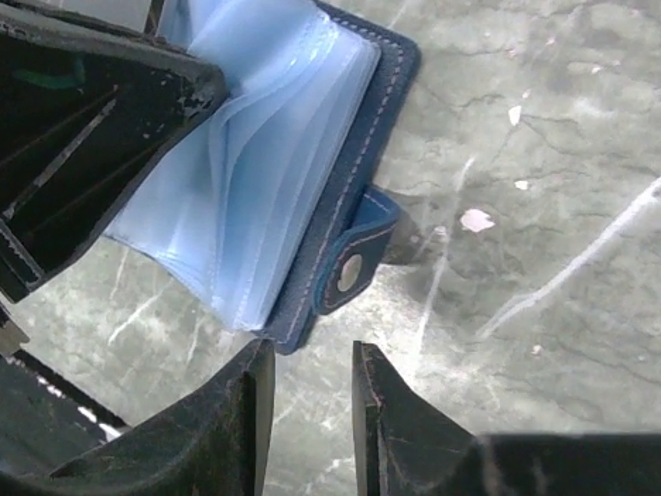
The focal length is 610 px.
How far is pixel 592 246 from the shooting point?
152mm

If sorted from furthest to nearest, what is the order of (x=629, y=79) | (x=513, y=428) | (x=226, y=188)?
1. (x=226, y=188)
2. (x=513, y=428)
3. (x=629, y=79)

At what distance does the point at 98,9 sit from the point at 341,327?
0.125 m

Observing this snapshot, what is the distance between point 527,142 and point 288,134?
0.217 feet

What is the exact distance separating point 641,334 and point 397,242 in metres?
0.068

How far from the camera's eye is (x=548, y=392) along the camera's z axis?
0.535ft

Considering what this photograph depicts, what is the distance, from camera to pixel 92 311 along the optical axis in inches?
9.88

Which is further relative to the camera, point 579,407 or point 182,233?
point 182,233

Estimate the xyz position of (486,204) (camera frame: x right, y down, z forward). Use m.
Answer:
(0.042, -0.012, 0.164)

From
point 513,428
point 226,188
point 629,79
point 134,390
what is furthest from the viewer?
point 134,390

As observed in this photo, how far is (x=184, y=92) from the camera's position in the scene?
175mm

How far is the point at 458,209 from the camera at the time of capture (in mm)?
168

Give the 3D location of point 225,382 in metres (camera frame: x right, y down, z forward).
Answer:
(-0.020, 0.026, 0.115)

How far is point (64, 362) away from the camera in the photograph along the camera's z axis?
267mm

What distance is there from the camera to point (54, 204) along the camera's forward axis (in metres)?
0.156

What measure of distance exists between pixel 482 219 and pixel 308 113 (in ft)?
0.186

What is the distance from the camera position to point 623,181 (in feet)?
0.480

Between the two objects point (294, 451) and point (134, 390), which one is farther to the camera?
point (134, 390)

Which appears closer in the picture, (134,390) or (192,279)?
(192,279)

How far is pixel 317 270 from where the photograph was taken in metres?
0.185

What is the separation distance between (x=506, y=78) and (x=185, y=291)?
131 millimetres

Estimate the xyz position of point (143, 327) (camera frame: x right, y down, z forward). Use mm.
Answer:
(-73, 31, 237)

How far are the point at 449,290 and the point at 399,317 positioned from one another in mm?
18
